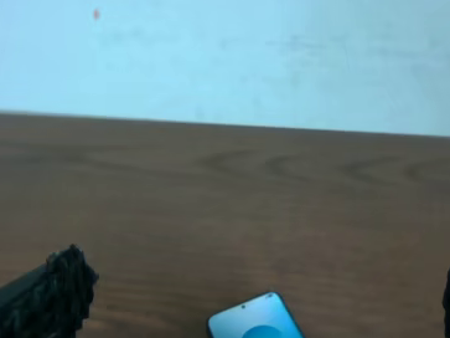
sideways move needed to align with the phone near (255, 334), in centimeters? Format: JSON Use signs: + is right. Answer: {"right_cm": -1}
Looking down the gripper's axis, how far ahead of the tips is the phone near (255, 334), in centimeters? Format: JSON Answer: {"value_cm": 17}
